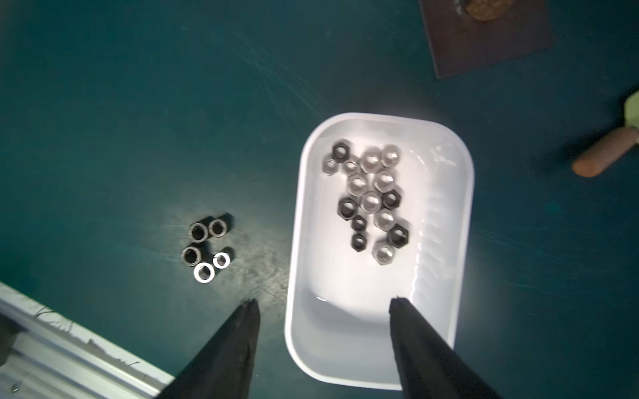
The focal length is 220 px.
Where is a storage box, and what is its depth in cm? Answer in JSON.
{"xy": [345, 331], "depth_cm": 27.3}
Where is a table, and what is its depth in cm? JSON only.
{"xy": [104, 138], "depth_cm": 27.2}
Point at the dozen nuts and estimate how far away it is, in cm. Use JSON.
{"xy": [371, 201], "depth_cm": 27.1}
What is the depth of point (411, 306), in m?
0.088
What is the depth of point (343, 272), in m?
0.279
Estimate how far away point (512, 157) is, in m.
0.277
